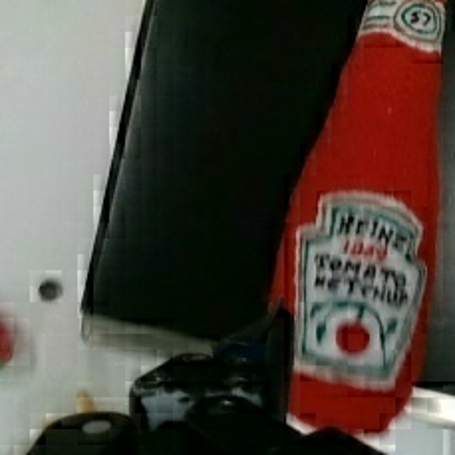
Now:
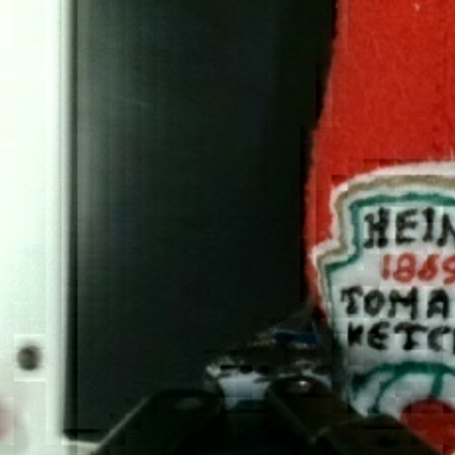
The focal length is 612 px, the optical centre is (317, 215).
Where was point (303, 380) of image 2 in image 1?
on the gripper
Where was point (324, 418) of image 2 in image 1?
on the gripper
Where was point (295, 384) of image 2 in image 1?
on the gripper
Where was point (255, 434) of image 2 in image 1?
on the gripper
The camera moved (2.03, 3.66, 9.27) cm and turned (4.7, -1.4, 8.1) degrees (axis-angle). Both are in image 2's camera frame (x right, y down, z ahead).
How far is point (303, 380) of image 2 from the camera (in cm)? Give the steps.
Same point in image 1: it moves with the camera, so can't triangulate
Estimated depth ≈ 11.0 cm
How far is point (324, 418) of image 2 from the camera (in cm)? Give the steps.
Same point in image 1: it moves with the camera, so can't triangulate
Estimated depth ≈ 9.8 cm
